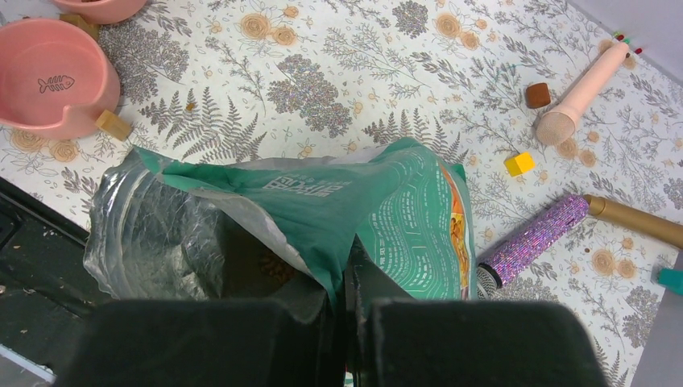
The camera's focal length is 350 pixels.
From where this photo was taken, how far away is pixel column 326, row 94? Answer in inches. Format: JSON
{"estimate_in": 18.9}
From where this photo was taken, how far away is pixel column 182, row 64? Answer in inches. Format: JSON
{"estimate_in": 17.8}
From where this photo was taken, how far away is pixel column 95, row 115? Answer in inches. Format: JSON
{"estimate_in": 15.0}
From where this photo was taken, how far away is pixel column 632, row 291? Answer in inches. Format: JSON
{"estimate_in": 20.5}
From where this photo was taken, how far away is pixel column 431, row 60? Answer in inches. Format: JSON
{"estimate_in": 20.4}
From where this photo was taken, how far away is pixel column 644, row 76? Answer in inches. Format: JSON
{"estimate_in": 23.3}
